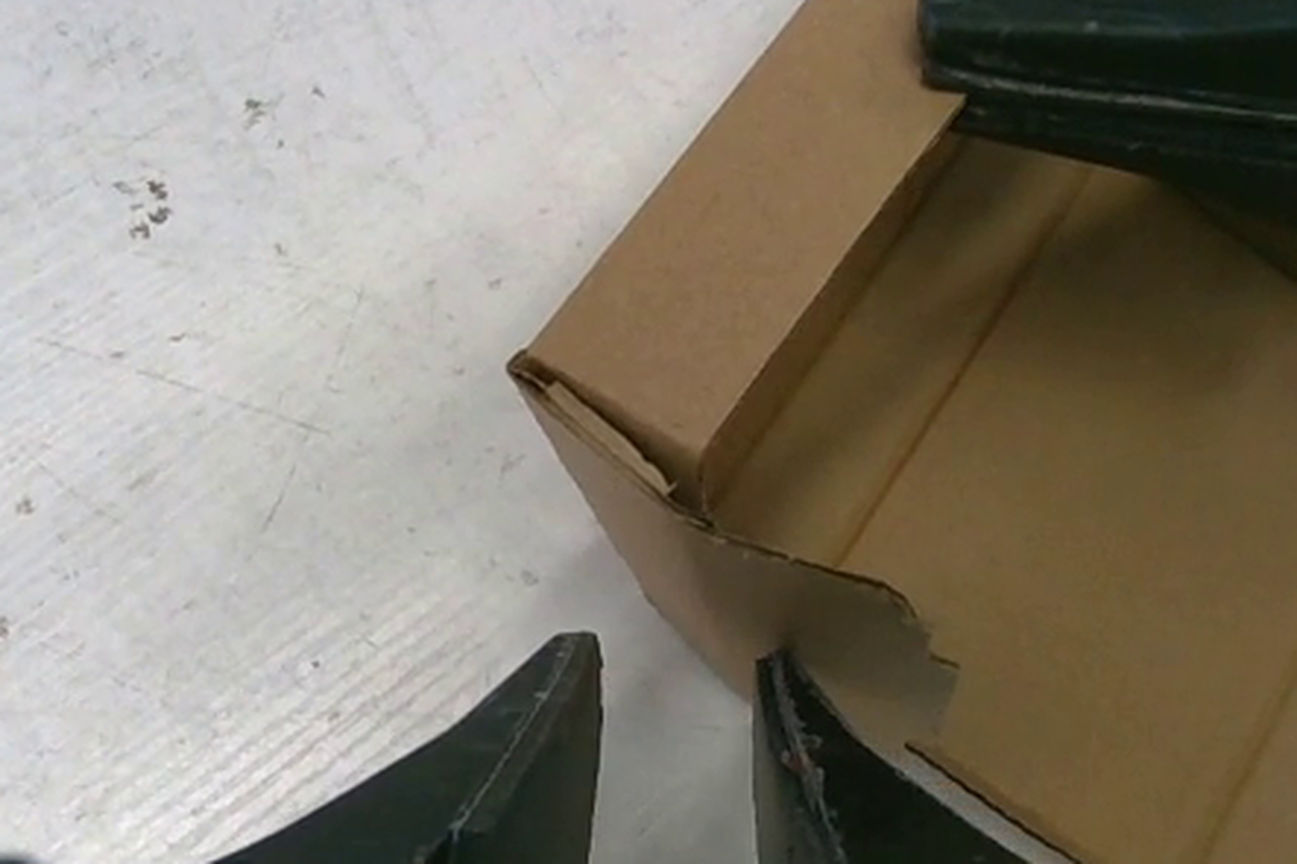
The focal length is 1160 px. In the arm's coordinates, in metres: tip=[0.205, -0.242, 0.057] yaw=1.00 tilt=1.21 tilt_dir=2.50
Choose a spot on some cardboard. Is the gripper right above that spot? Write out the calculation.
Cardboard: pixel (1099, 478)
Going straight down, the gripper lands at: (630, 721)
Gap right in the image ≈ 0.083 m
Gap up in the image ≈ 0.048 m
Image right, in the arm's axes = (cos(yaw), sin(yaw)) = (cos(1.00), sin(1.00)) = (0.540, 0.841)
Image up, in the arm's axes = (-sin(yaw), cos(yaw)) = (-0.841, 0.540)
Move = gap right × image right + gap up × image up = 0.083 × (0.540, 0.841) + 0.048 × (-0.841, 0.540) = (0.004, 0.096) m
Target = tip + move = (0.205, -0.242) + (0.004, 0.096) = (0.209, -0.146) m
Length of the move = √(0.004² + 0.096²) = 0.096 m
Lined up (within 0.02 m)? 0.096 ≥ 0.02, so no
